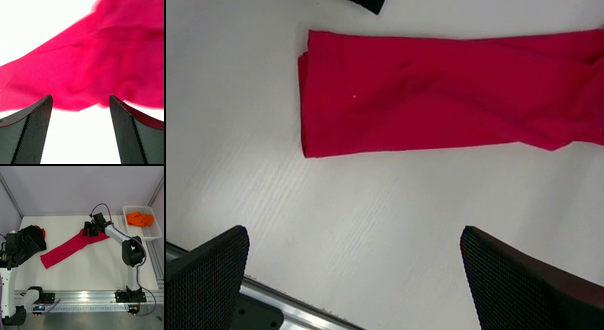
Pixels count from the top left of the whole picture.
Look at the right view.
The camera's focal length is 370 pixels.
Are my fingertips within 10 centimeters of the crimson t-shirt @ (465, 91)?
No.
